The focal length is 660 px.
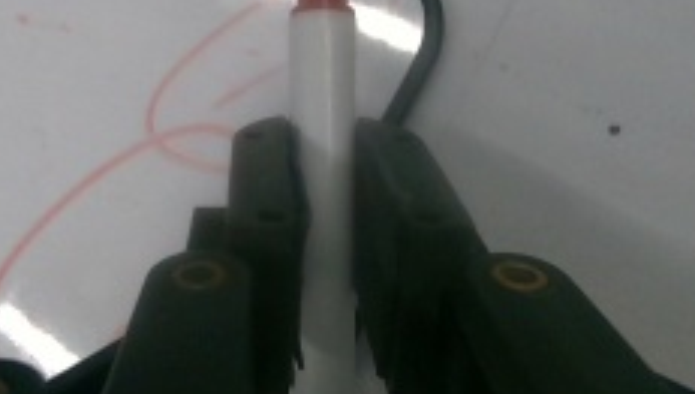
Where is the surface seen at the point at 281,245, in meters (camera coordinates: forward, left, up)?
(0.077, 0.008, -0.006)

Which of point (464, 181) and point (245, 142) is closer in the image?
point (245, 142)

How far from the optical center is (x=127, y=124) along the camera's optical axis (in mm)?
131

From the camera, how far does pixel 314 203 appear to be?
9.8cm

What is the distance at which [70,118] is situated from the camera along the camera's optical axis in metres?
0.134

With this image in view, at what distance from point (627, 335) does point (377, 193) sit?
54 mm

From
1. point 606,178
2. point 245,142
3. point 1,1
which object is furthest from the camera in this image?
point 1,1

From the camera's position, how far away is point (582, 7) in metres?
0.126

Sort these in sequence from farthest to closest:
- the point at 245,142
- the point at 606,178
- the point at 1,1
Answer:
the point at 1,1 > the point at 606,178 > the point at 245,142

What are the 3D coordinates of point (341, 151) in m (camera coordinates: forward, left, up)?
(0.098, 0.001, 0.007)

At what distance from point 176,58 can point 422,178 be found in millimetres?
70

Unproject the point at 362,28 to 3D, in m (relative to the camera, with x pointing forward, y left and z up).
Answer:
(0.128, -0.003, 0.033)

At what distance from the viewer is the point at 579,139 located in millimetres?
122

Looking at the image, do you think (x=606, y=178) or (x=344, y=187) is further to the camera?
(x=606, y=178)

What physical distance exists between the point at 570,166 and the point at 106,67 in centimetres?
9.5

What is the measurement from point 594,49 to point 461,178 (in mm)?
34

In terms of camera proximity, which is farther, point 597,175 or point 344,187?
point 597,175

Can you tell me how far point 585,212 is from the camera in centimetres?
12.0

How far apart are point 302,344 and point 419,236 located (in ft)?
0.097

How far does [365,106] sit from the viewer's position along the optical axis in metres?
0.125

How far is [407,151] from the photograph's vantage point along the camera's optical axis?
0.308 feet

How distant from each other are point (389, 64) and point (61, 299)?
80 mm

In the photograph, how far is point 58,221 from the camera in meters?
0.130
